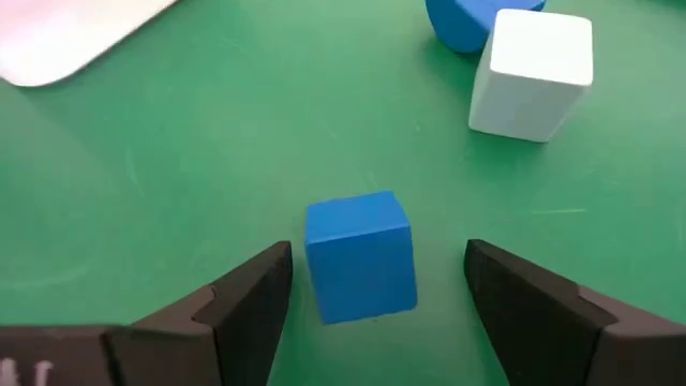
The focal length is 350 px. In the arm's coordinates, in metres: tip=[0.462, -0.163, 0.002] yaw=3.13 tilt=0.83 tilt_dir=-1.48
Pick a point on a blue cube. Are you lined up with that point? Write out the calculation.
Blue cube: at (360, 255)
Where the gripper would land if it went straight down: (377, 254)
Error right in the picture ≈ -0.005 m
Error up in the picture ≈ -0.006 m
Picture right, in the arm's axes = (cos(yaw), sin(yaw)) = (cos(3.13), sin(3.13)) = (-1.000, 0.012)
Picture up, in the arm's axes = (-sin(yaw), cos(yaw)) = (-0.012, -1.000)
Move = error right * picture right + error up * picture up = -0.005 * (-1.000, 0.012) + (-0.006) * (-0.012, -1.000) = (0.005, 0.006) m
New position = tip + move = (0.462, -0.163) + (0.005, 0.006) = (0.467, -0.157) m
Distance to move = sqrt(0.005^2 + 0.006^2) = 0.008 m
Lined up (within 0.02 m)? 0.008 < 0.02, so yes
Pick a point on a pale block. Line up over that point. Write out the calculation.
Pale block: at (533, 74)
Where the gripper would land if it went straight down: (377, 254)
Error right in the picture ≈ 0.047 m
Error up in the picture ≈ 0.046 m
Picture right, in the arm's axes = (cos(yaw), sin(yaw)) = (cos(3.13), sin(3.13)) = (-1.000, 0.012)
Picture up, in the arm's axes = (-sin(yaw), cos(yaw)) = (-0.012, -1.000)
Move = error right * picture right + error up * picture up = 0.047 * (-1.000, 0.012) + 0.046 * (-0.012, -1.000) = (-0.048, -0.045) m
New position = tip + move = (0.462, -0.163) + (-0.048, -0.045) = (0.414, -0.208) m
Distance to move = sqrt((-0.048)^2 + (-0.045)^2) = 0.066 m
Lined up already (within 0.02 m)? 0.066 >= 0.02, so no
